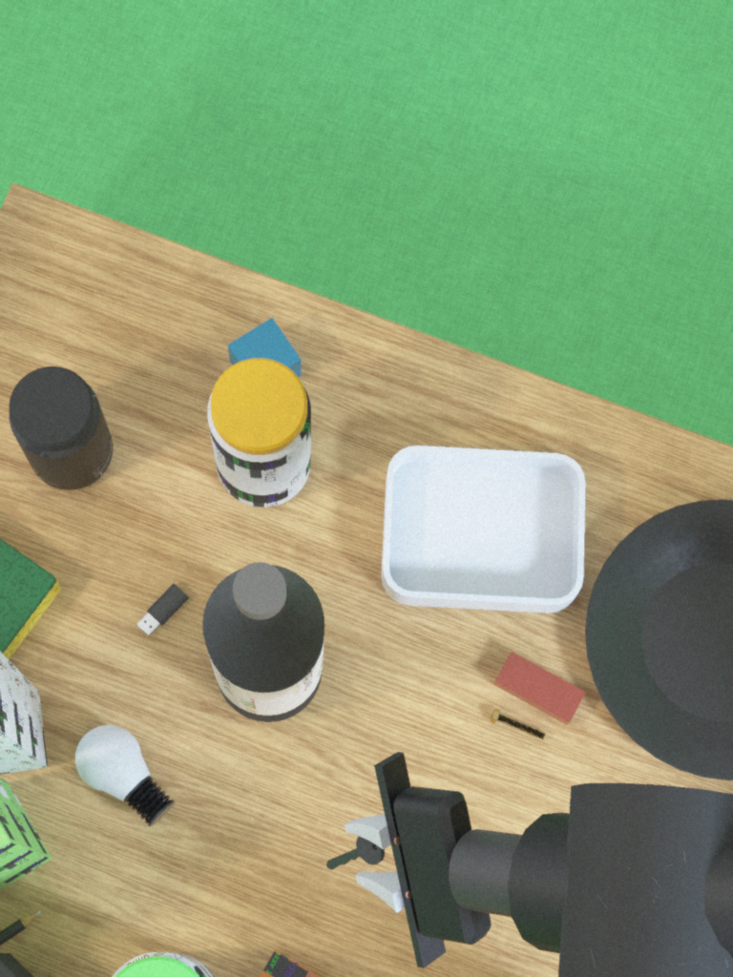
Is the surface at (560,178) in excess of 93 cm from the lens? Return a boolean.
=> true
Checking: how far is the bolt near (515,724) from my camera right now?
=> 134 cm
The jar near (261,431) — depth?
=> 123 cm
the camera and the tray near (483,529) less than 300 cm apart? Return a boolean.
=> true
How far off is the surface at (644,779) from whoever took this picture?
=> 134 cm
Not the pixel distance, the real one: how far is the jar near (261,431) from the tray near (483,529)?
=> 22 cm
